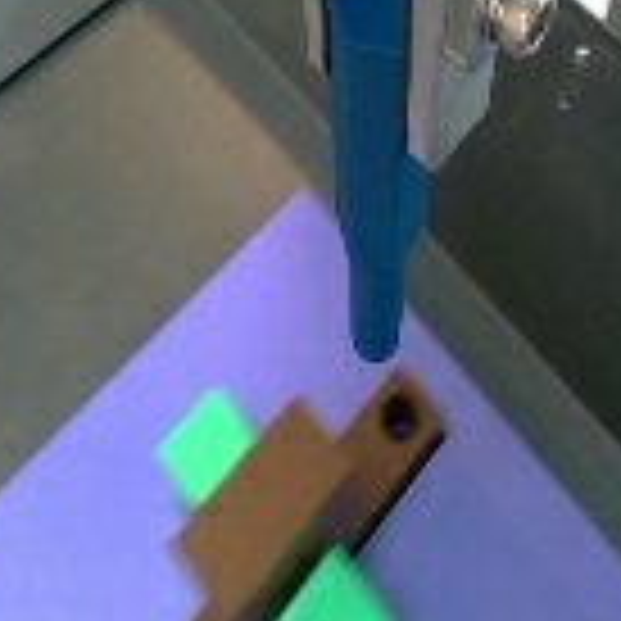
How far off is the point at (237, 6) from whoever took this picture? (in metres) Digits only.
0.510
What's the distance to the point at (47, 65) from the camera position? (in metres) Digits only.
0.513
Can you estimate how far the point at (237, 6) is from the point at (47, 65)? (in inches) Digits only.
5.6
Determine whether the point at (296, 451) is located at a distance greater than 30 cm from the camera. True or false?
False.
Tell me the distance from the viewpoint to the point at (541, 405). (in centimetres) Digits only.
40.0
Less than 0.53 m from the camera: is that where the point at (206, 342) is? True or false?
True.
